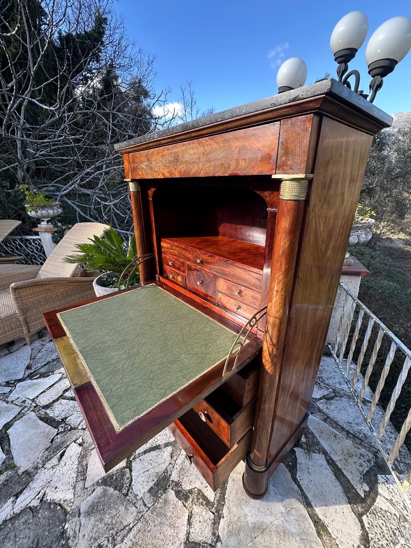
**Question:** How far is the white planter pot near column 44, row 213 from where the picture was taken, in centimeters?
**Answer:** approximately 323.0 centimeters

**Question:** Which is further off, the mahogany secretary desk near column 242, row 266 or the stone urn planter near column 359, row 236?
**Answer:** the stone urn planter

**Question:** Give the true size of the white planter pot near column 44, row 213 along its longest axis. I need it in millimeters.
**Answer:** approximately 409 millimeters

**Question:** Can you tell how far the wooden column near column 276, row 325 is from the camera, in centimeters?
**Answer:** approximately 94.1 centimeters

